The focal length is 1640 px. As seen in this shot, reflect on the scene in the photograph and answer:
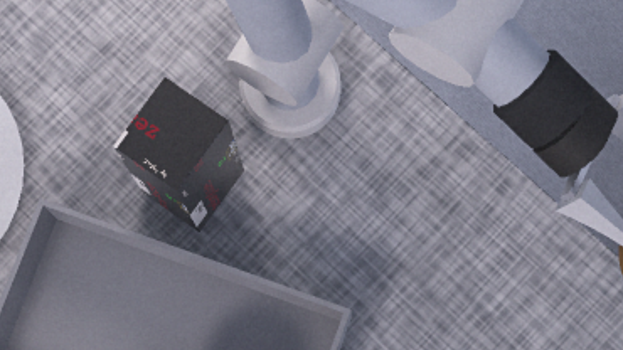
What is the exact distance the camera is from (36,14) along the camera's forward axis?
160.3cm

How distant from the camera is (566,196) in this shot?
122.4 cm

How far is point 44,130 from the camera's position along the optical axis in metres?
1.58

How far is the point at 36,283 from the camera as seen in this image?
154.6 cm

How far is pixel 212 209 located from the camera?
5.064 ft

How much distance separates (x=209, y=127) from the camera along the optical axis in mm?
1362

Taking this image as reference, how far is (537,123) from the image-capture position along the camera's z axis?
1224 millimetres
